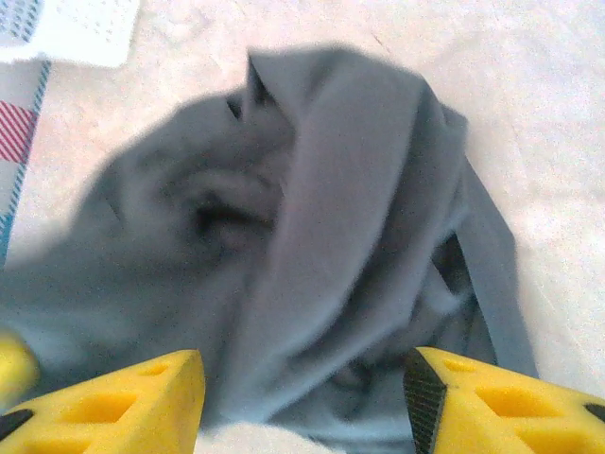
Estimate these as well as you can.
Input: how far away is the spot at (527, 168) from the camera in this shot
a) 221 mm b) 122 mm
Output: a
Input: how far away is the spot at (474, 226) from the camera in this shot
a) 54 mm b) 208 mm c) 106 mm
Output: b
Input: how far away is the spot at (187, 94) from the camera in this shot
a) 673 mm b) 383 mm
Output: b
Input: how far away is the spot at (586, 140) from the camera in this shot
a) 101 mm b) 207 mm
Output: b
Input: how far away is the spot at (126, 96) from the camera in this shot
a) 732 mm b) 438 mm
Output: b
Input: how far away is the spot at (557, 288) from the camera in this shot
a) 851 mm b) 208 mm c) 420 mm
Output: b
Input: How much is the distance from the spot at (586, 140) to the spot at (557, 288)?
a) 85 mm b) 53 mm
Output: a
